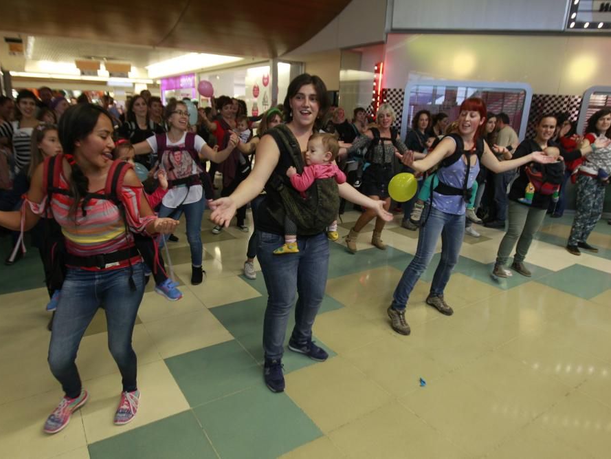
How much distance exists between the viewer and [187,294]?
3868 millimetres

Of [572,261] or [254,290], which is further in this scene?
[572,261]

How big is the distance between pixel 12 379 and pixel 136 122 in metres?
3.48

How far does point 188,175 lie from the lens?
3657mm

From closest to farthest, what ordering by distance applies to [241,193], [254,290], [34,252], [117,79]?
1. [241,193]
2. [254,290]
3. [34,252]
4. [117,79]

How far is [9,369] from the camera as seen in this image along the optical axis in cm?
265

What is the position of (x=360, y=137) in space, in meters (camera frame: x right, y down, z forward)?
(0.69, -1.15, 4.95)

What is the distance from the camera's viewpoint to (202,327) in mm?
3292

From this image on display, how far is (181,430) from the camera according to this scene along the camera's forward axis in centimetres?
222

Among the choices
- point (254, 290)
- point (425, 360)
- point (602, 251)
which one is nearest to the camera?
point (425, 360)

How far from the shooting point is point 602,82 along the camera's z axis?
7.75 m

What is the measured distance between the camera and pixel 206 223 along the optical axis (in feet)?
20.9

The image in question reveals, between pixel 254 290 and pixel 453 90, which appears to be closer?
pixel 254 290

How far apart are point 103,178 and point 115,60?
20.3 m

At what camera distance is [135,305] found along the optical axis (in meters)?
2.04

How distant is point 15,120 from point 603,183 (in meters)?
8.04

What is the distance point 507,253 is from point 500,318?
1208 millimetres

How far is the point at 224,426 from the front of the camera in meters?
2.26

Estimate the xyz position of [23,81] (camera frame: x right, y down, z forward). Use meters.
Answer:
(-17.62, -9.24, 23.98)

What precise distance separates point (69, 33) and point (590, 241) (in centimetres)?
1290

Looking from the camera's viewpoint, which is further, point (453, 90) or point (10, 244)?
point (453, 90)

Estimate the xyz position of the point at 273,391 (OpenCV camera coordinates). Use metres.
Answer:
(-0.21, 1.05, 2.56)

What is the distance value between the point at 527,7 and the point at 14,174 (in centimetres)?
926
